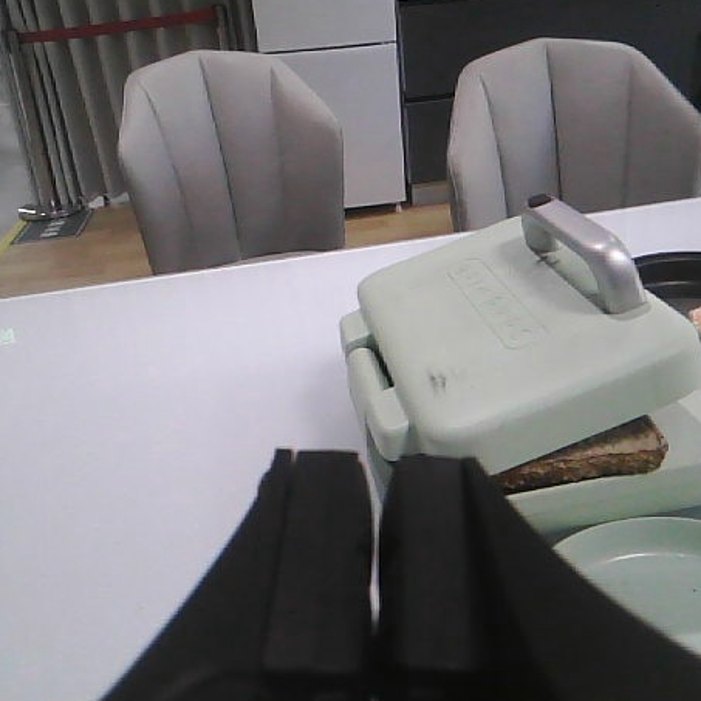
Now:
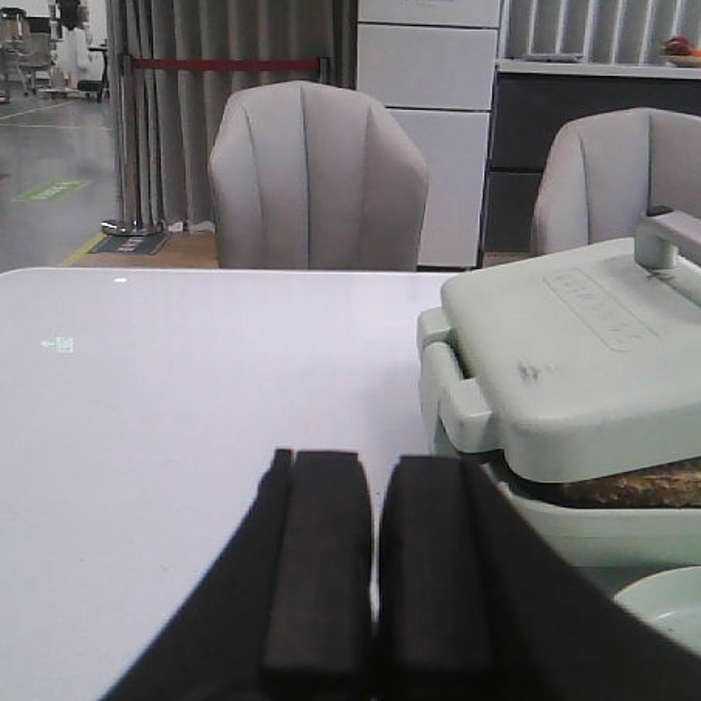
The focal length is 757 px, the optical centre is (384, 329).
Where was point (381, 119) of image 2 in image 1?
[285, 79]
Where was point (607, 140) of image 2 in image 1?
[508, 77]
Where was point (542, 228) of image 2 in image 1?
[456, 177]
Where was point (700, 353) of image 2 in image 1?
[580, 344]
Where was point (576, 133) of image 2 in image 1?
[477, 75]
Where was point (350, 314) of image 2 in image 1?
[280, 309]
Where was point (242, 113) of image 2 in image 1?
[142, 94]
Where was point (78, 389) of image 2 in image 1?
[30, 434]
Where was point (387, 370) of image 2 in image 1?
[322, 365]
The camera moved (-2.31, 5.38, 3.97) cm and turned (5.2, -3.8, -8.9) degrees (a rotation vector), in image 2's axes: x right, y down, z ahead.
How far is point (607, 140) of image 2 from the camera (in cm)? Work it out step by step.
Match in image 1: (508, 77)
Lens distortion: small
Without the rotation = (508, 77) rotated by (-5.2, 3.8, 8.9) degrees = (588, 174)
Shift in y = 174 − 140 = 34 px
Pixels from centre = 174 − 329 = -155 px
Depth = (focal length × move down − pixels from centre × move ahead) / shift = (757 × 5.38 − (-155) × 3.97) / 34 = (4072.66 − (-615.35)) / 34 = 4688.01 / 34 = 137.9 cm
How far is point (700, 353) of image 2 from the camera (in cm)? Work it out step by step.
Match in image 1: (580, 344)
Lens distortion: small
Without the rotation = (580, 344) rotated by (-5.2, 3.8, 8.9) degrees = (626, 449)
Shift in y = 449 − 353 = 96 px
Pixels from centre = 449 − 329 = 120 px
Depth = (focal length × move down − pixels from centre × move ahead) / shift = (757 × 5.38 − 120 × 3.97) / 96 = (4072.66 − 476.4) / 96 = 3596.26 / 96 = 37.5 cm
